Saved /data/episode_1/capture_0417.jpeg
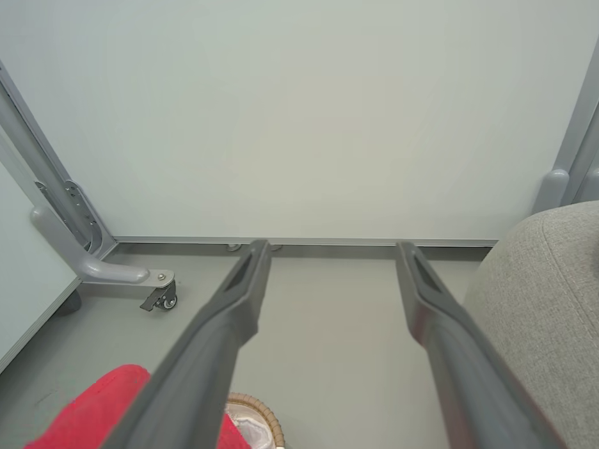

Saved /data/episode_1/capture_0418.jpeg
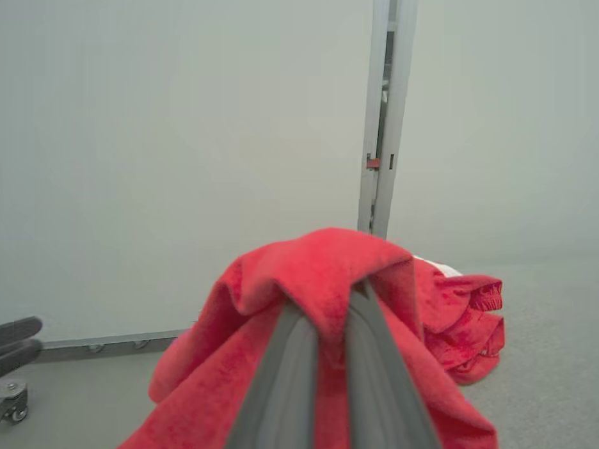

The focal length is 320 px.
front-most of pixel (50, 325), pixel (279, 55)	Pixel (279, 55)
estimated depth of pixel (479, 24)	588 mm
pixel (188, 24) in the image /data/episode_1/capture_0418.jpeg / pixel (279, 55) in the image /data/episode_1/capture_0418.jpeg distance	159 mm
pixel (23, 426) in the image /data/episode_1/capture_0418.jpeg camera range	627 mm
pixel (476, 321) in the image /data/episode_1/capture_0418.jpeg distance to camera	300 mm
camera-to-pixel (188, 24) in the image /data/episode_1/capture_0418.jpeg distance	531 mm
